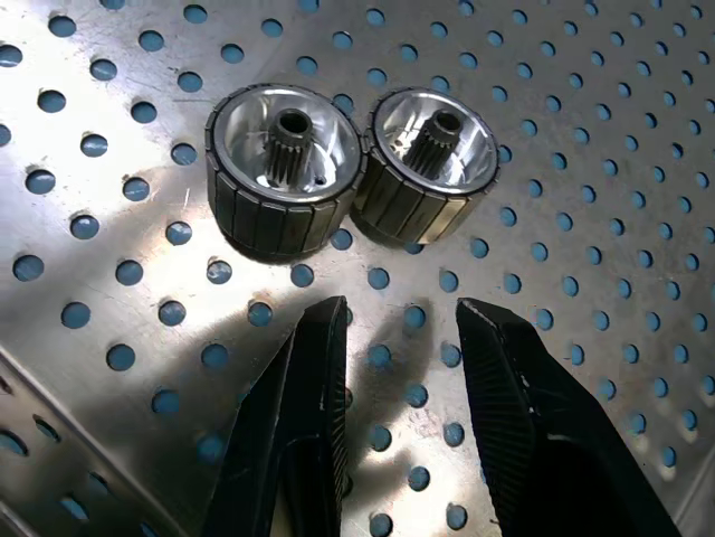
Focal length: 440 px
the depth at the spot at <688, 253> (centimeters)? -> Looks like 15.4 cm.
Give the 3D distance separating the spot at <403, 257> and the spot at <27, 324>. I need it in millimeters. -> About 92 mm, straight-line.
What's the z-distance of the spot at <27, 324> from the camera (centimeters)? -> Roughly 9.5 cm.
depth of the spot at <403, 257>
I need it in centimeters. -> About 12.5 cm from the camera.
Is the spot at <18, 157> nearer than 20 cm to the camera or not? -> Yes
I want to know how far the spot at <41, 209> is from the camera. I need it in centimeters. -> The camera is 10.2 cm from the spot at <41, 209>.
